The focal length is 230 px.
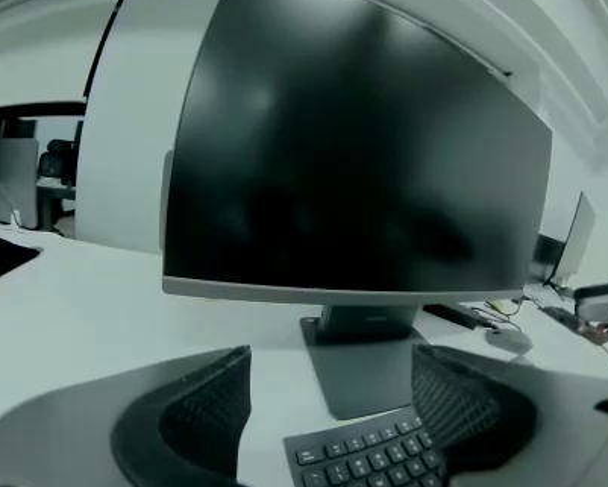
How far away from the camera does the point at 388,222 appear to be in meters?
0.221

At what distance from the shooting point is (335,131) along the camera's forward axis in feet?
0.622

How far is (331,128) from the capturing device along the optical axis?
188 mm

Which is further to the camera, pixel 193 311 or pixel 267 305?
pixel 267 305

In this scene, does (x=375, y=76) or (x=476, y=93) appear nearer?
(x=375, y=76)

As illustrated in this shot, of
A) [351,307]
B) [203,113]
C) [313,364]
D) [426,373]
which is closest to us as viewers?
[426,373]

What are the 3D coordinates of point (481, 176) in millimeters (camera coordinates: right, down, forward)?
(223, -85, 232)

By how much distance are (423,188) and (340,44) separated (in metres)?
0.168

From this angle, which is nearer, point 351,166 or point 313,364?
point 351,166

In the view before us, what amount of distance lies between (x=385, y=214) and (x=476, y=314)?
0.420 meters

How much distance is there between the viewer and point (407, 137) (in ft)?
0.664

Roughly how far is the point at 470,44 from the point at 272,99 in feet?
3.841

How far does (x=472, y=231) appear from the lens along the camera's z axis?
0.816 ft

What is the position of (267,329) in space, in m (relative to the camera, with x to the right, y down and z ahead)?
(-0.059, 0.135, 0.352)

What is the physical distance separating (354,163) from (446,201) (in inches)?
4.88

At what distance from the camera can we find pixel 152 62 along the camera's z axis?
0.612m

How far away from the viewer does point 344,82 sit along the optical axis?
0.589 ft

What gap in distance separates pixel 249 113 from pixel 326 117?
6.6cm

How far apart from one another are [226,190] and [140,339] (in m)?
0.249

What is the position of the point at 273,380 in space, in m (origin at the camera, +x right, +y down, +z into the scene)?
(-0.039, 0.163, 0.256)

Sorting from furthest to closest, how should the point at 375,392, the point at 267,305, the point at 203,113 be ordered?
1. the point at 267,305
2. the point at 375,392
3. the point at 203,113

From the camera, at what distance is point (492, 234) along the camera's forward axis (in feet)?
0.849

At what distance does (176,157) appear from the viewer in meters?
0.172
